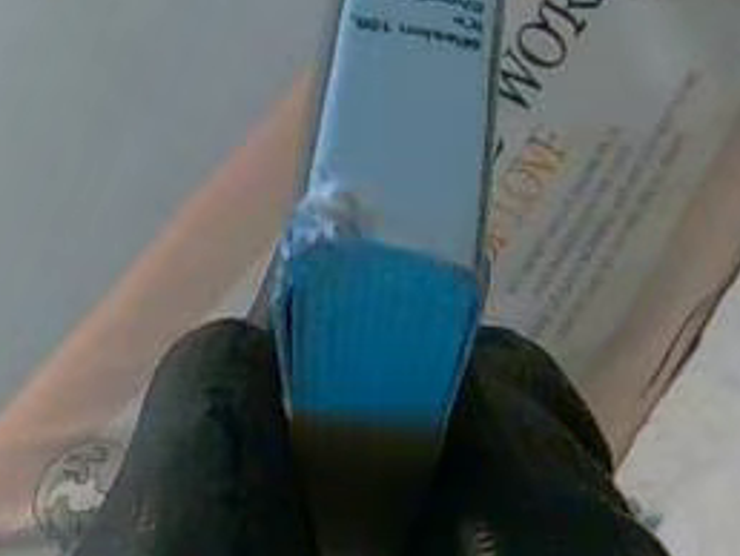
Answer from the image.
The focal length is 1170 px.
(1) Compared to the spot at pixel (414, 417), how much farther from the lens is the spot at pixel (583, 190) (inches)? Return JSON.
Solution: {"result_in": 42.6}
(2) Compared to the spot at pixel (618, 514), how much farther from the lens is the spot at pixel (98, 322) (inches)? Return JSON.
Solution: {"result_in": 40.5}
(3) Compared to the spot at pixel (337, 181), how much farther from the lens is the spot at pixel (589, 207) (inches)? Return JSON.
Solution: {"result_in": 42.4}
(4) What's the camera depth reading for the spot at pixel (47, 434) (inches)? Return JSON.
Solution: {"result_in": 41.5}
